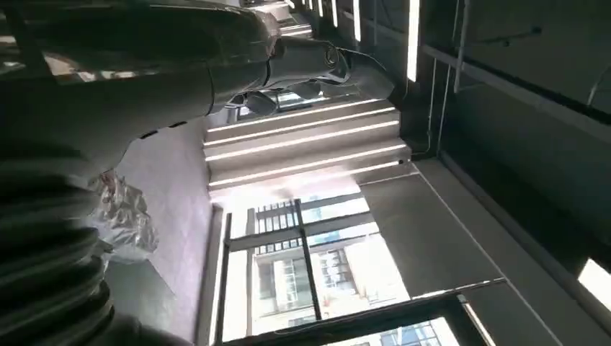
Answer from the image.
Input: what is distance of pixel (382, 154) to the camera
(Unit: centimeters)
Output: 347.3 cm
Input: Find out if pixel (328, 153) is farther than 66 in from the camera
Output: yes
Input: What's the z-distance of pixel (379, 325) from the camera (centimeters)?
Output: 234.6 cm
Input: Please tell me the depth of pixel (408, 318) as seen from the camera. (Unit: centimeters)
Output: 235.4 cm
